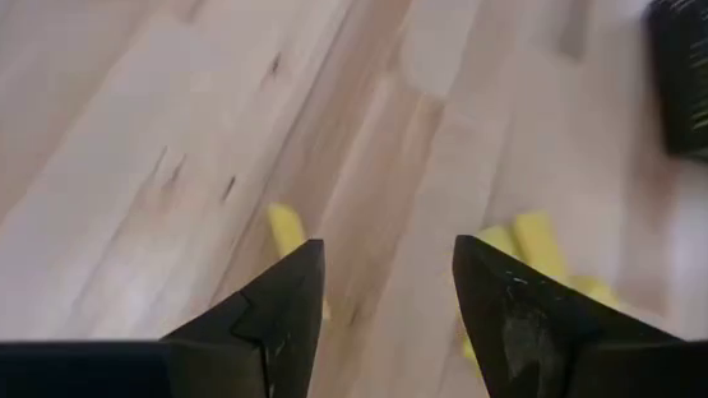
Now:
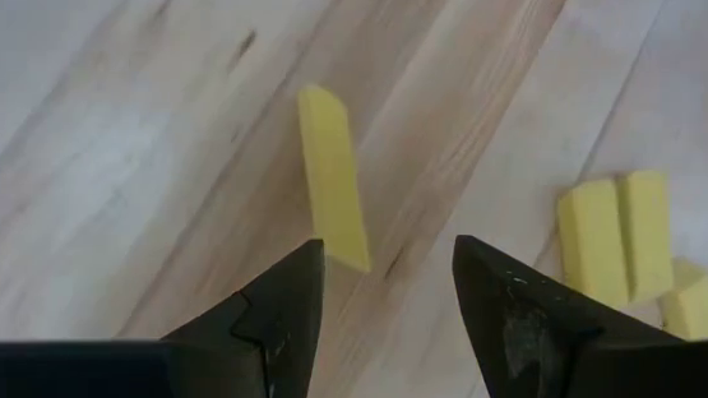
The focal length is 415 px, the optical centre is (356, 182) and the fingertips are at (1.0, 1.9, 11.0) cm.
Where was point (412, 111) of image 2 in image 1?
[348, 206]
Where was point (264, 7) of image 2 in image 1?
[238, 160]
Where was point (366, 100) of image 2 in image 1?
[314, 205]
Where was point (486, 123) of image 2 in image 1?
[403, 206]
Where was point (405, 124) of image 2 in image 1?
[344, 216]
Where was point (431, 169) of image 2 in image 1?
[368, 244]
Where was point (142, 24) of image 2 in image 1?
[163, 187]
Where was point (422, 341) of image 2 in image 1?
[387, 371]
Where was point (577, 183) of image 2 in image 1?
[479, 231]
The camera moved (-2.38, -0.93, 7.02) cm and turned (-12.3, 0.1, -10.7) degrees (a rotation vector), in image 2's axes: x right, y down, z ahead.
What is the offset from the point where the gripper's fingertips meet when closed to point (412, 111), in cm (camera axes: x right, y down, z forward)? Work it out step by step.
Match in image 1: (348, 206)
Lens distortion: small
Corrected for the turn = (348, 206) rotated by (12.3, -0.1, 10.7) degrees = (351, 115)
Parallax in x = 351 - 412 = -61 px
Pixels from centre = 351 - 356 = -5 px
Depth = (focal length × move right - pixels from centre × move ahead) / parallax = (415 × (-2.38) - (-5) × 7.02) / (-61) = (-987.7 - (-35.1)) / (-61) = -952.6 / (-61) = 15.6 cm
Right of the camera = (x - centre x) × depth / focal length = (412 - 356) × 15.6 / 415 = 2.1 cm
Down from the camera = (y - centre y) × depth / focal length = (111 - 182) × 15.6 / 415 = -2.7 cm
From the fingertips = (right, down, depth) - fingertips = (2.1, -2.7, 15.6) - (1.0, 1.9, 11.0) = (1.1, -4.6, 4.6) cm
Is that point where the fingertips would close? no
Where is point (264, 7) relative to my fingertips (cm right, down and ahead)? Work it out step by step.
Match in image 1: (238, 160)
Lens distortion: small
Corrected for the turn = (238, 160) rotated by (12.3, -0.1, 10.7) degrees = (247, 46)
Parallax in y = 46 - 7 = 39 px
Pixels from centre = 46 - 182 = -136 px
Depth = (focal length × move down - pixels from centre × move ahead) / parallax = (415 × (-0.93) - (-136) × 7.02) / 39 = (-385.95 - (-954.72)) / 39 = 568.77 / 39 = 14.6 cm
Right of the camera = (x - centre x) × depth / focal length = (264 - 356) × 14.6 / 415 = -3.2 cm
Down from the camera = (y - centre y) × depth / focal length = (7 - 182) × 14.6 / 415 = -6.2 cm
From the fingertips = (right, down, depth) - fingertips = (-3.2, -6.2, 14.6) - (1.0, 1.9, 11.0) = (-4.2, -8.1, 3.6) cm
Is that point where the fingertips would close? no
